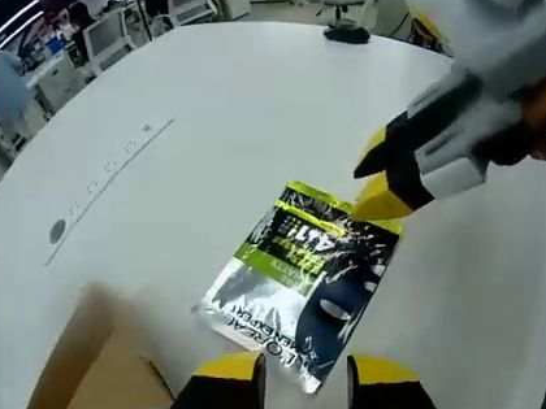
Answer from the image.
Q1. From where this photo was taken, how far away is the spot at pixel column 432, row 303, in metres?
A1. 0.184 m

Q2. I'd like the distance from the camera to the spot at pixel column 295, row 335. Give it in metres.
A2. 0.190 m

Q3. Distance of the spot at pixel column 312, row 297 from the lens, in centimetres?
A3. 20.4 cm

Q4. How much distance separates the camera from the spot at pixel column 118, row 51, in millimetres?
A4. 1849 mm

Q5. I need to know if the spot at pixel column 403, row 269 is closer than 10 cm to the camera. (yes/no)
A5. No

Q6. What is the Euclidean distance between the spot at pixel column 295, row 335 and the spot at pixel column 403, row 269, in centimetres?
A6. 10.5 cm

